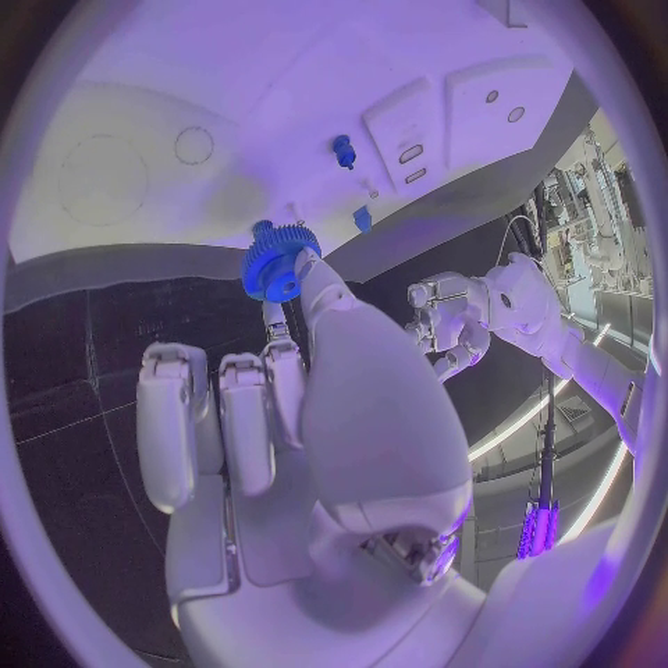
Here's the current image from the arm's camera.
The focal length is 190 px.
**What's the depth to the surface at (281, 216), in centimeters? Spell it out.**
Eighteen centimetres.

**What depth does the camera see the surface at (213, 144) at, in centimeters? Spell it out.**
Eight centimetres.

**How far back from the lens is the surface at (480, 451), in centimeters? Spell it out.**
One hundred sixty-six centimetres.

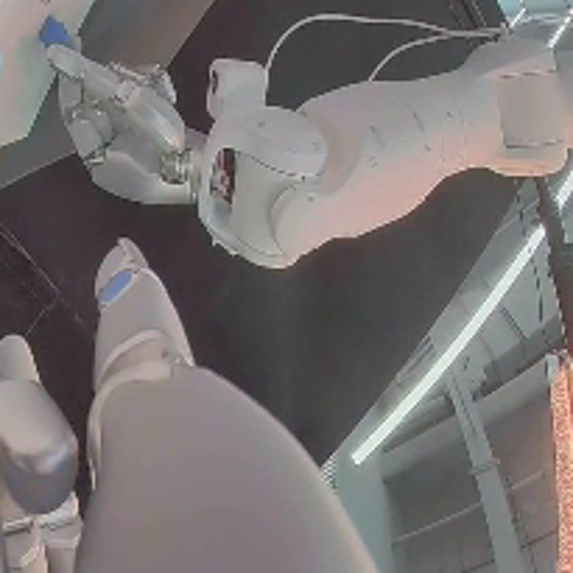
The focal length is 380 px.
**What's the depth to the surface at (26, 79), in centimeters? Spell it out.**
Twenty-eight centimetres.

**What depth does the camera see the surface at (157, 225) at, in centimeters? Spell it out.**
One hundred two centimetres.

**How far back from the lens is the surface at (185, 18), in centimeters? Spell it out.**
Sixty centimetres.

